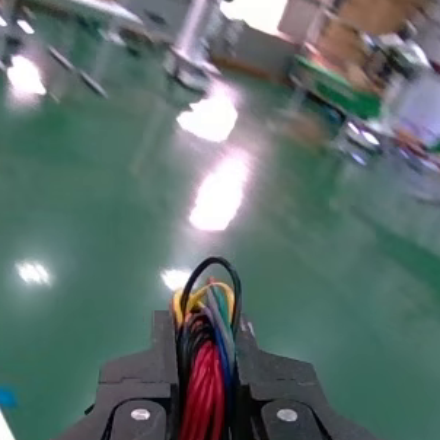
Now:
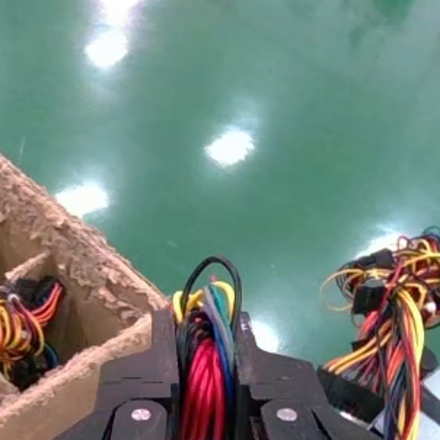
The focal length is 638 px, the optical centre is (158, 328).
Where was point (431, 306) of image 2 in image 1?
out of view
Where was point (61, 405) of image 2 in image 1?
out of view
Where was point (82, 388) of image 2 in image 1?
out of view
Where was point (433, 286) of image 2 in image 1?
out of view
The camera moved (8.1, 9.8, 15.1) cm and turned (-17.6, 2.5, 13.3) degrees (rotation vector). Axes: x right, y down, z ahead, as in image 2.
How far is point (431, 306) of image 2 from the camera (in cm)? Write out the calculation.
In image 1: out of view, so can't triangulate
Depth by eye ≈ 37.5 cm
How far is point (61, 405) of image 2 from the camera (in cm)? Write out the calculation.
In image 1: out of view, so can't triangulate
Depth by eye ≈ 33.9 cm
